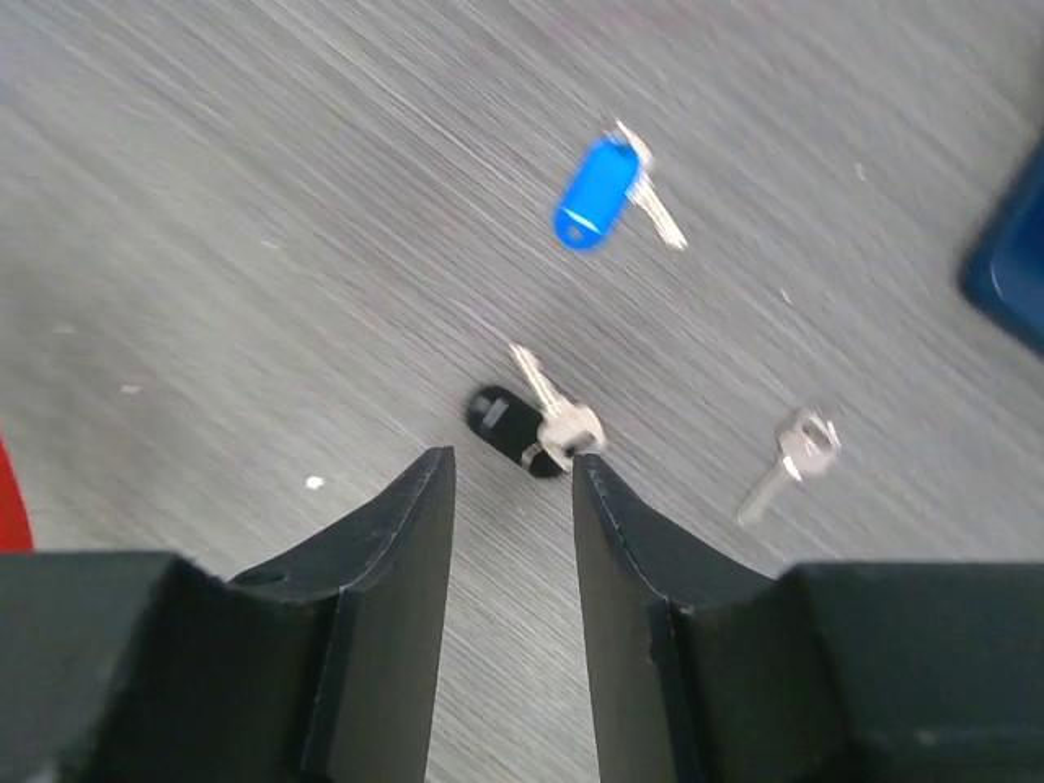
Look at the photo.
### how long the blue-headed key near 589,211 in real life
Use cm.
roughly 4.9 cm

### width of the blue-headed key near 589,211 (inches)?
roughly 0.9 in

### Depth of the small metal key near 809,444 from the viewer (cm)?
roughly 26.0 cm

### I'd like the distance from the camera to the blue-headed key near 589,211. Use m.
roughly 0.257 m

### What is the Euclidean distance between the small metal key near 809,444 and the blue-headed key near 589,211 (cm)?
roughly 13.1 cm

